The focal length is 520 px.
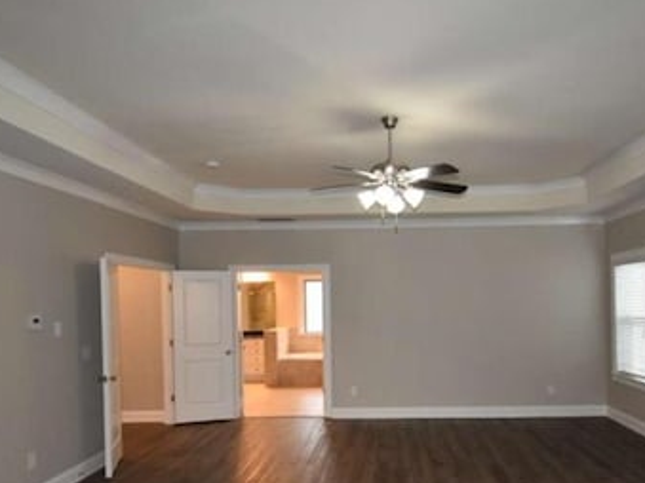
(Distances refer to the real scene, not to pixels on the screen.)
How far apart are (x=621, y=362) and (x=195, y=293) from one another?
5283 millimetres

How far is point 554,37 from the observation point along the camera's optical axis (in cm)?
267

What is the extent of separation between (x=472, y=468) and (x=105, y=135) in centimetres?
408

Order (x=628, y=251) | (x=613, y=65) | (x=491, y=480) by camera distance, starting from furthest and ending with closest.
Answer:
1. (x=628, y=251)
2. (x=491, y=480)
3. (x=613, y=65)

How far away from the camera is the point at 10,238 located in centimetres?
407

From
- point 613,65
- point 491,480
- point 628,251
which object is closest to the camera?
point 613,65

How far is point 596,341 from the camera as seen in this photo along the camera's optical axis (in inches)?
244

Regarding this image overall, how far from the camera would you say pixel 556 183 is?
5816 millimetres

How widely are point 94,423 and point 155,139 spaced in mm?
2654

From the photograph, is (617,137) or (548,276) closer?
(617,137)

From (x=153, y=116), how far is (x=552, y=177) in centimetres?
405

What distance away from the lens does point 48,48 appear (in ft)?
9.89

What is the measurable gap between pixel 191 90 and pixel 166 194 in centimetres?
206

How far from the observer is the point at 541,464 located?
14.3ft

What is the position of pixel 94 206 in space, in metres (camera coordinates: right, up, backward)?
(-2.05, 0.28, -5.16)

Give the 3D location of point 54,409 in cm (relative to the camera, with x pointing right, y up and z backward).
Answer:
(-215, -140, -441)

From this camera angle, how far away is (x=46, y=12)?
267 cm

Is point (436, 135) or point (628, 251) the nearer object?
point (436, 135)

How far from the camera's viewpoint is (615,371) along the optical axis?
593 cm

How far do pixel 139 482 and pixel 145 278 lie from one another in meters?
2.99

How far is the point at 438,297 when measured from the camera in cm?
657

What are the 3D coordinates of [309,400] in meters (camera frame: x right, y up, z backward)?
(-0.18, -2.51, -8.03)
